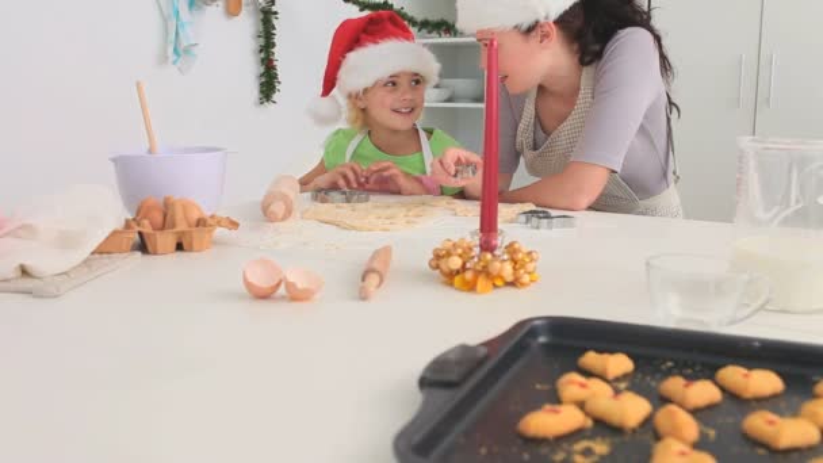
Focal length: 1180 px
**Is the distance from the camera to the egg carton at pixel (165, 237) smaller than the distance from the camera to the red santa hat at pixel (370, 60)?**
Yes

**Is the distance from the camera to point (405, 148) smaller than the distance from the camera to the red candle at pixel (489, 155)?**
No

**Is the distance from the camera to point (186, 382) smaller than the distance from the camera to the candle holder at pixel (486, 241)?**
Yes

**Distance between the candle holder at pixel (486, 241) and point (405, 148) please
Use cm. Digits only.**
113.7

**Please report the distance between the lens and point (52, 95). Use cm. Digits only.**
280.2

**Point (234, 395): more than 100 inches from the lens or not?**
No

